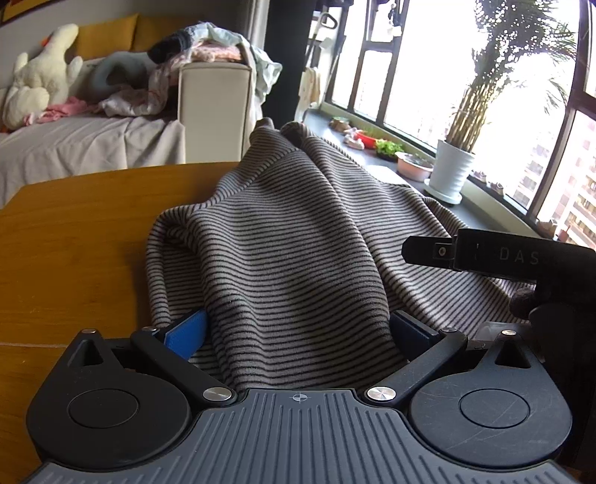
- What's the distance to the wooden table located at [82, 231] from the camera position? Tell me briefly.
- I'd estimate 0.7 ft.
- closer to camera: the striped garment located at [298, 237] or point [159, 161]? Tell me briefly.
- Going with the striped garment located at [298, 237].
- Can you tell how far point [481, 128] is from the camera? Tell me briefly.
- 4.9 ft, roughly.
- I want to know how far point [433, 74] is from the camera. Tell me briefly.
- Around 6.6 ft.
